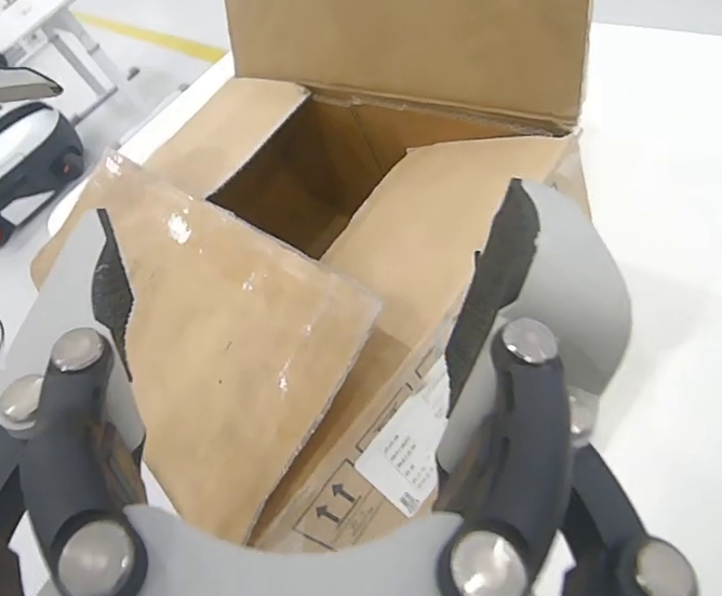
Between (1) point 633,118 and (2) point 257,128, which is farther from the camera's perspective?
(1) point 633,118

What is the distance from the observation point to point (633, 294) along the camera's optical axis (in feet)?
1.175

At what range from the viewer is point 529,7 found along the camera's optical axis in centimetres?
22.2

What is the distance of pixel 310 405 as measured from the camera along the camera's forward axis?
203mm

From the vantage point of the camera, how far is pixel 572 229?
93 millimetres

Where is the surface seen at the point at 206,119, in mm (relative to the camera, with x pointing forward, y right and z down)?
(371, -121, -133)

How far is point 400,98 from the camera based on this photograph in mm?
303

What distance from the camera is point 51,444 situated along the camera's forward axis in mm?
72

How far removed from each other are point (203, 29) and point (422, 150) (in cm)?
279.1

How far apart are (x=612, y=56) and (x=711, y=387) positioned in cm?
31.7

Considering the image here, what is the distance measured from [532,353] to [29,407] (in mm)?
79

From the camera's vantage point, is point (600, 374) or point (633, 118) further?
point (633, 118)

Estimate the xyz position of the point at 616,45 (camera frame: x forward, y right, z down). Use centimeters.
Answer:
(47.7, 24.0, -23.4)

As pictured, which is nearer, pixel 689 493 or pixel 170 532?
pixel 170 532

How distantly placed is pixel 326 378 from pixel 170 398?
0.086 meters

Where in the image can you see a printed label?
[404, 473]

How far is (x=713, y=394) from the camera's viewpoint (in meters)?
0.313

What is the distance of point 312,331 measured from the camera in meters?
0.215
